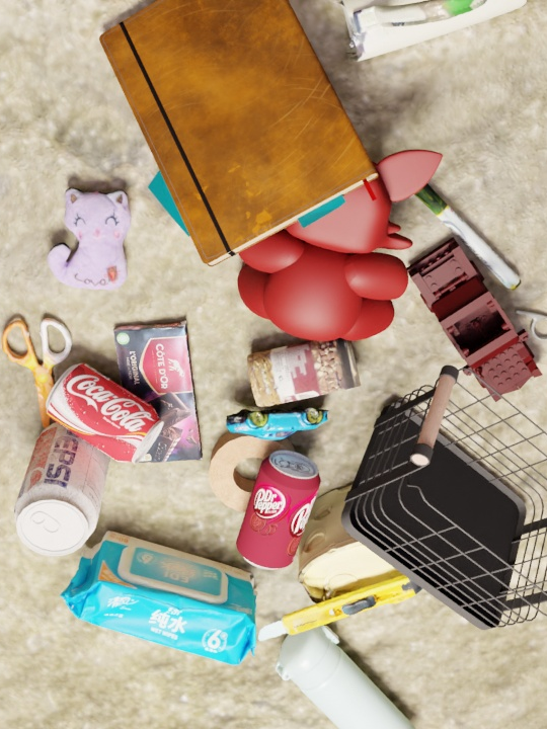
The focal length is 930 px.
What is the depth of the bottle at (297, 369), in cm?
92.8
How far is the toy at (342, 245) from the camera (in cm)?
84.3
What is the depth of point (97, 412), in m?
0.892
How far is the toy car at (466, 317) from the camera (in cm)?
91.3
